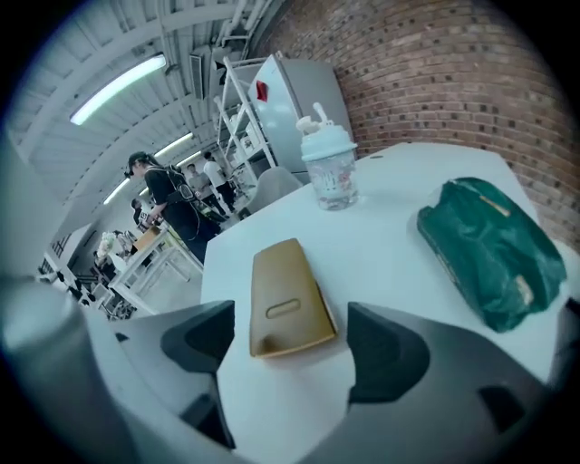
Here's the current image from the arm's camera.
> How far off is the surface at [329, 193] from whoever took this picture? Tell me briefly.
25.5 cm.
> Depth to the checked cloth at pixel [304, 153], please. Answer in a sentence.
I don't see the checked cloth anywhere in the frame.
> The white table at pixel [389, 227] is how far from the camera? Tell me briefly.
Depth: 18.6 cm.
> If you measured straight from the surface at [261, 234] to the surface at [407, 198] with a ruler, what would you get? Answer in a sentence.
I'd say 31.7 cm.
